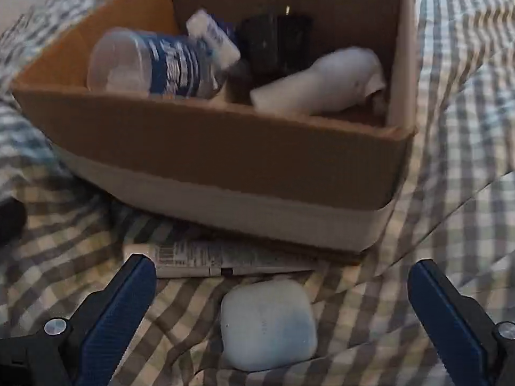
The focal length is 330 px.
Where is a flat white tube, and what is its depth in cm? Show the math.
Position in the image: (225, 260)
Opposite edges: (226, 239), (228, 275)
Apparent span = sqrt((228 - 226)**2 + (275 - 239)**2) = 36 px
Physical span ~ 2.1 cm
Depth = focal length * physical span / apparent span = 330 * 2.1 / 36 = 19.2 cm
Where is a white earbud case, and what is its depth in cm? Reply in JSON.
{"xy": [268, 324], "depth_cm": 15.1}
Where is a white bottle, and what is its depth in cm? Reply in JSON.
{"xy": [321, 81], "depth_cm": 22.7}
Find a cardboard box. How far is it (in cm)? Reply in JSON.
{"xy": [231, 151], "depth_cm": 12.1}
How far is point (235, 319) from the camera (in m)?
0.154
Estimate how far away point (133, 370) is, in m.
0.133
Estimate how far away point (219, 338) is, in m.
0.158
